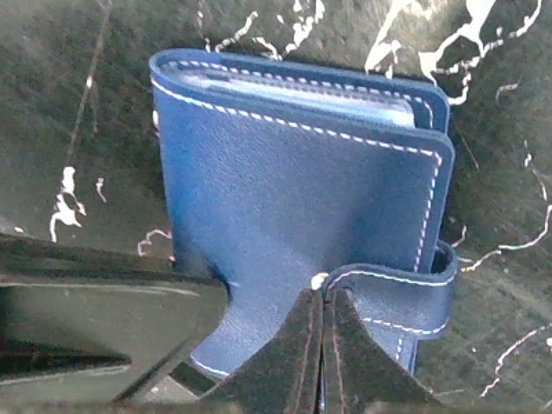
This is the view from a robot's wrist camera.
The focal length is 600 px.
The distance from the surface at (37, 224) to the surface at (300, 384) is 16.7 centimeters.
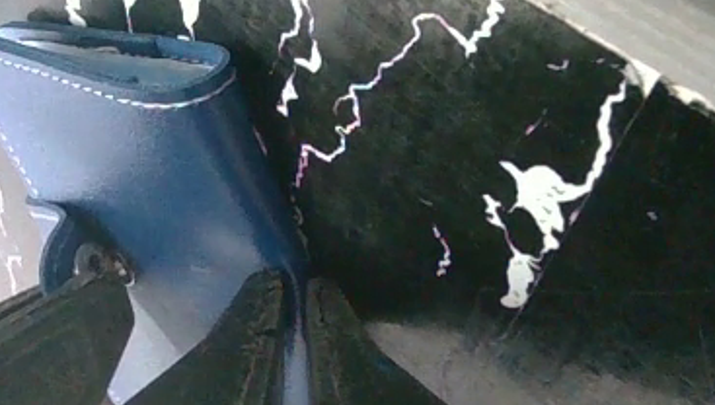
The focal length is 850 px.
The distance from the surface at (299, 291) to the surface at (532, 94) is 6.4 centimeters.
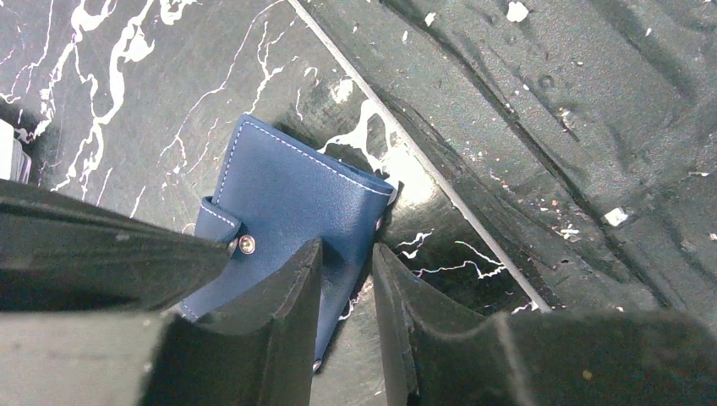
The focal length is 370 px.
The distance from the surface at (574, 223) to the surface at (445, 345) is 11.6 centimeters.
